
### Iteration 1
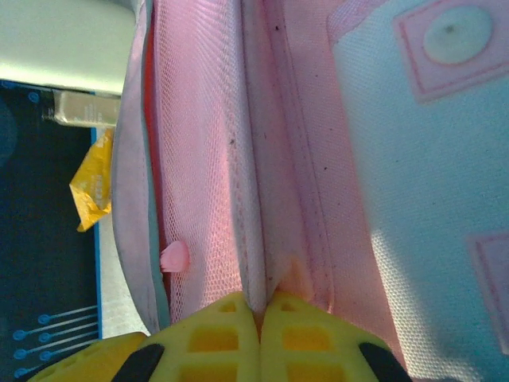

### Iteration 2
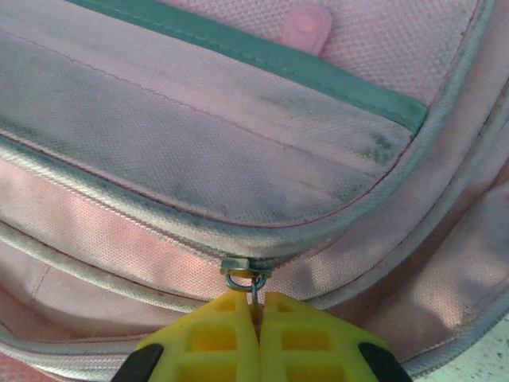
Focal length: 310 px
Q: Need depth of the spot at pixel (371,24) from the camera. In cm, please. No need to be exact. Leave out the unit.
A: 9
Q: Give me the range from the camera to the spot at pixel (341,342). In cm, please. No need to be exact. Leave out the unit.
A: 6
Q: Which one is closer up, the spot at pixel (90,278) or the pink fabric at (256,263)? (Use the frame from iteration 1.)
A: pink fabric at (256,263)
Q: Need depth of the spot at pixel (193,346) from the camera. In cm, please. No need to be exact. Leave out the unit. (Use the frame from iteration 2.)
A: 7
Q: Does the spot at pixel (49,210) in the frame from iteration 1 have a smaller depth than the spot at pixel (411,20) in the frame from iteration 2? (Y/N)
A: N
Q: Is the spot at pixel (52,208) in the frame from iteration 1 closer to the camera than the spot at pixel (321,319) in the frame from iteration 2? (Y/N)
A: N
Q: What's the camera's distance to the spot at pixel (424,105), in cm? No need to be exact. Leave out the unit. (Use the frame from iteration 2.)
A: 9
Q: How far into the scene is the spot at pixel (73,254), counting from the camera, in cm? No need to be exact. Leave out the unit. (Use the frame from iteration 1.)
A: 64
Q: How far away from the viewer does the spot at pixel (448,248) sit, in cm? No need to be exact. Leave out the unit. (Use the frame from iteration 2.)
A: 11
